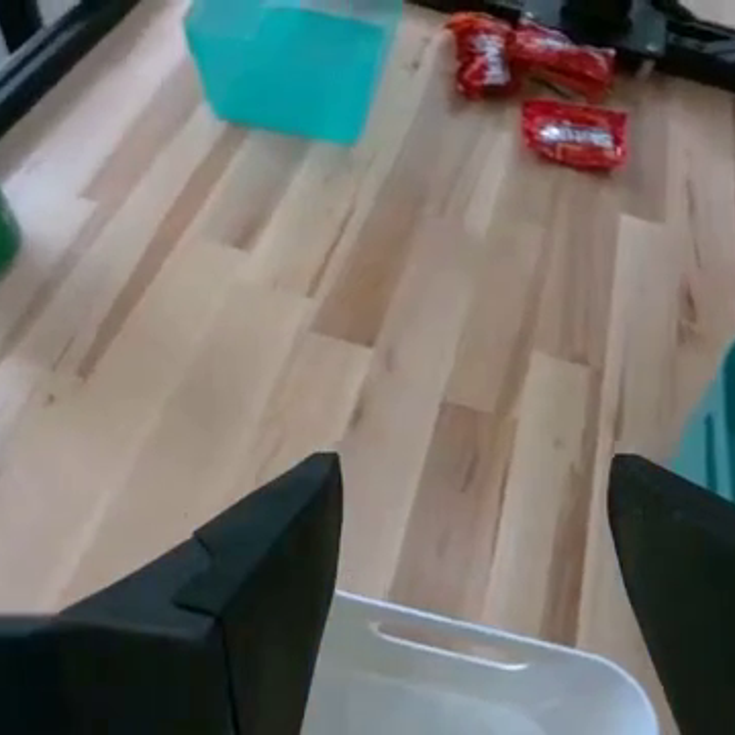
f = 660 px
### In the wrist view, how should the gripper be shifted to sit in line with the teal bin located at (303, 99), in millimeters? Answer in JSON. Count right and down as positive.
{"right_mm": -92, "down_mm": -78}

### For alignment with the white tray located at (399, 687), would you move the gripper left or right? Answer in JSON.
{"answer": "left"}

### fingertips—the red packet located at (574, 133) distance, in millimeters? Answer in JSON.
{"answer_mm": 449}

### Please tell me how far I should go up or down in the end effector's frame to center on the white tray. [millimeters] Answer in JSON. Use signs: + is down.
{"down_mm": 165}

### How much approach distance remains between the fingertips and the teal bin located at (303, 99), in millimeters? Answer in JSON.
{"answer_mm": 384}

### If the end effector travels 290 millimetres straight along where it's pointed, does it stop short of the white tray? Answer in JSON.
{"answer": false}

